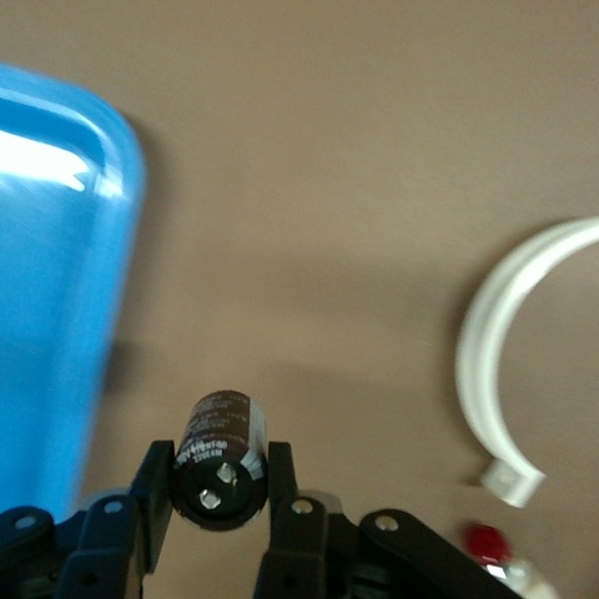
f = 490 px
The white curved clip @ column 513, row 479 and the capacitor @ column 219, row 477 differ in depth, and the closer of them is the capacitor.
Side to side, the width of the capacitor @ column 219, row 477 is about 3 centimeters.
